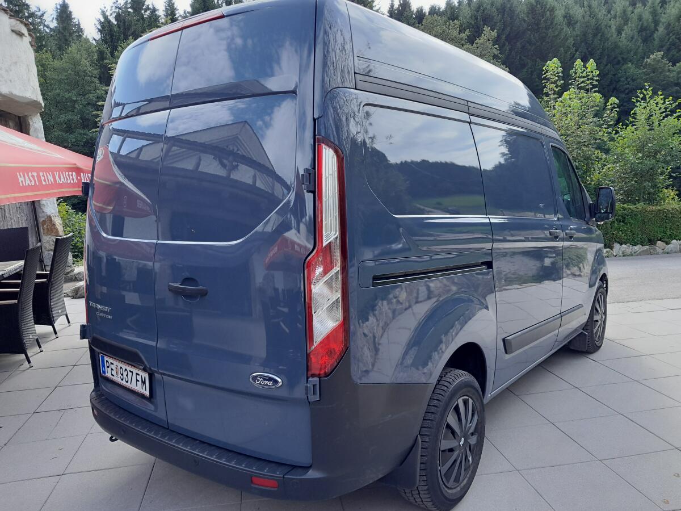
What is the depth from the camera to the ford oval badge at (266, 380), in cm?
186.0
